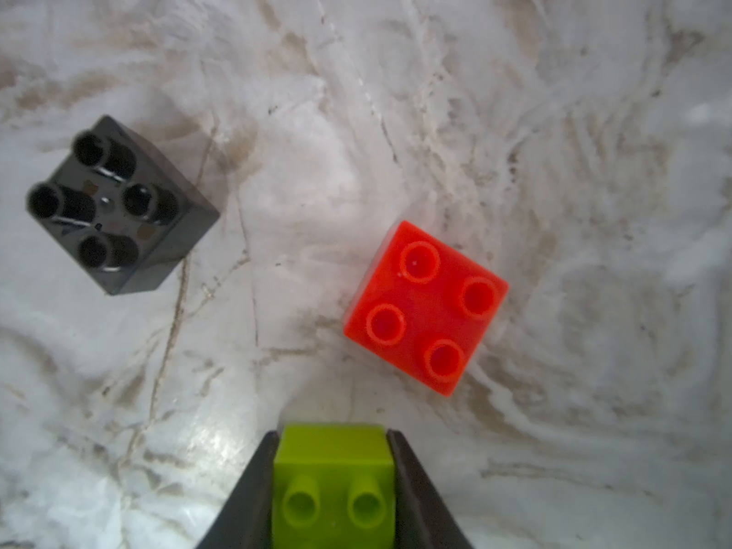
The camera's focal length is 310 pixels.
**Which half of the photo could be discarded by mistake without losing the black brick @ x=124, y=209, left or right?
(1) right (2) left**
(1) right

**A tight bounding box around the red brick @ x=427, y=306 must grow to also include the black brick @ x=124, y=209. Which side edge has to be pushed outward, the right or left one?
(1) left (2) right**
(1) left

